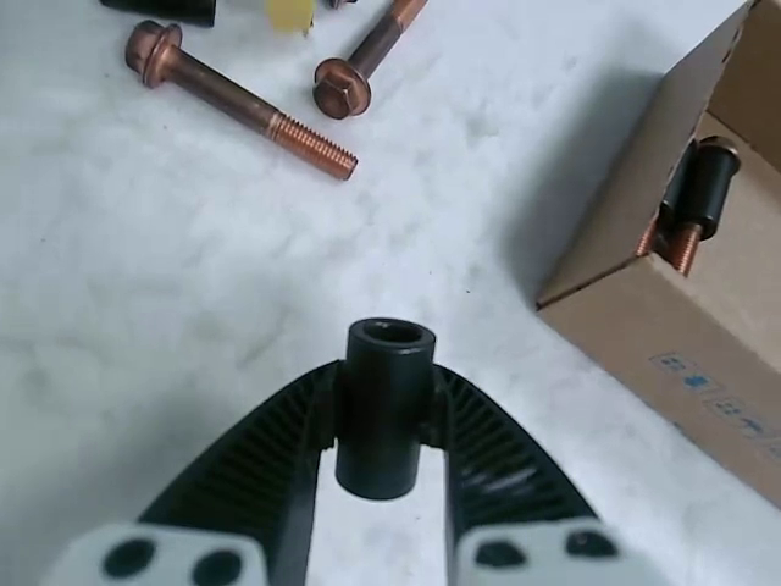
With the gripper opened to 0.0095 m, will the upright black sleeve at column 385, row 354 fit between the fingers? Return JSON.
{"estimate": false}
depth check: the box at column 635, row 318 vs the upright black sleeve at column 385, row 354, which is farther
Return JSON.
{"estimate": "box"}
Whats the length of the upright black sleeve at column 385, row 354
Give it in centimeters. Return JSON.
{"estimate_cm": 4.0}
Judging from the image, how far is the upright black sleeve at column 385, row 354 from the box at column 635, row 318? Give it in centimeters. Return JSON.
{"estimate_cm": 8.4}
